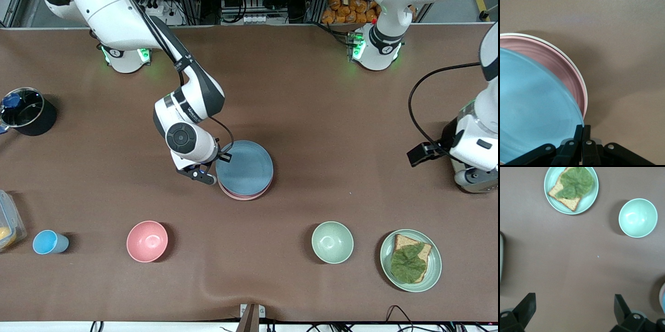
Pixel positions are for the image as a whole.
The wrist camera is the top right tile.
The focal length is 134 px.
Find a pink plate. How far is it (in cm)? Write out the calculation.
Pixel: (556, 64)
Endpoints: (503, 33), (587, 95)
Span in the image = sqrt((587 - 503)^2 + (95 - 33)^2) = 104 px
Actual span: about 14.5 cm
Distance = focal length * actual span / span in the image = 134 * 14.5 / 104 = 18.7 cm
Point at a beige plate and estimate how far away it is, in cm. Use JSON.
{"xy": [512, 33], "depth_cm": 18.5}
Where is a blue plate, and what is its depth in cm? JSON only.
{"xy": [523, 106], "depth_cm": 17.5}
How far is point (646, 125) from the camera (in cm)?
26.3
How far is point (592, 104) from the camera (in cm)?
24.3
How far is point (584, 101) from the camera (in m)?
0.20
